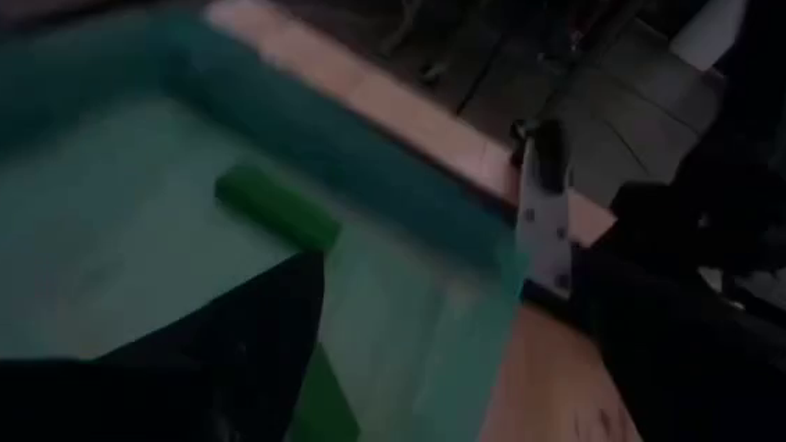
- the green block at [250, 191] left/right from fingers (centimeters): left: 10.7
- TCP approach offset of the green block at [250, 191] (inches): 5.9
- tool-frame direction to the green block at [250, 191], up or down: down
